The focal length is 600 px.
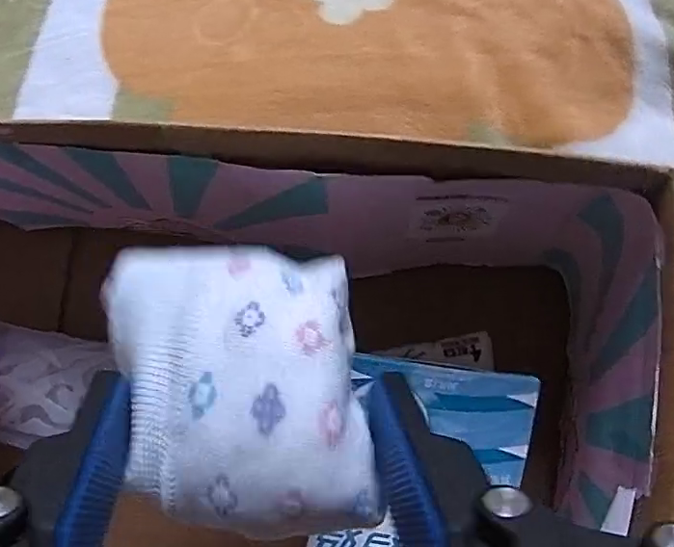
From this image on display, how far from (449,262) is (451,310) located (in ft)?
0.065

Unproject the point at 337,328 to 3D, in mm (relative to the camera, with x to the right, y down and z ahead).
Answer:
(0, 11, 121)

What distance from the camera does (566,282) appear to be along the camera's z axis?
0.738 feet

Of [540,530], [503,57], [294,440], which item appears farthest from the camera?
[503,57]

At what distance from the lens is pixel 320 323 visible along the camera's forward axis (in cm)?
11.8

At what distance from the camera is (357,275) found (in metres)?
0.234

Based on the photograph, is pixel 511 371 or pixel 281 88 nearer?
pixel 511 371

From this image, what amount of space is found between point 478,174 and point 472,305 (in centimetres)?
8.7

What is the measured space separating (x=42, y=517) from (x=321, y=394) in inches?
2.17

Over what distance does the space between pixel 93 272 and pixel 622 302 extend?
0.215 meters

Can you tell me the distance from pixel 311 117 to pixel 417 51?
58 mm

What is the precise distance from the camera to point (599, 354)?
0.185m

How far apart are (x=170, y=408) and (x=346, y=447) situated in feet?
0.114

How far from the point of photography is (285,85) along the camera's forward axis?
260 millimetres

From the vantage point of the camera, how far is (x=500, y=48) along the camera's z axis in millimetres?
253

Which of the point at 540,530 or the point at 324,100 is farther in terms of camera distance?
the point at 324,100

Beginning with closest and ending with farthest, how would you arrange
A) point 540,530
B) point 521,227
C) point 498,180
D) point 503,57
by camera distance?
1. point 540,530
2. point 498,180
3. point 521,227
4. point 503,57

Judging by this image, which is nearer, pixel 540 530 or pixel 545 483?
pixel 540 530

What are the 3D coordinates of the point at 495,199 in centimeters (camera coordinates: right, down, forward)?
(4.6, -2.1, 16.7)

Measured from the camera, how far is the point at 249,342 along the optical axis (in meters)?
0.111

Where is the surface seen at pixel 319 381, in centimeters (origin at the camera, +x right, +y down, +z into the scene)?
(-0.3, 2.0, 11.0)

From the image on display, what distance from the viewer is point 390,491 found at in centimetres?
9.7

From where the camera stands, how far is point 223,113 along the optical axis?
0.260 meters
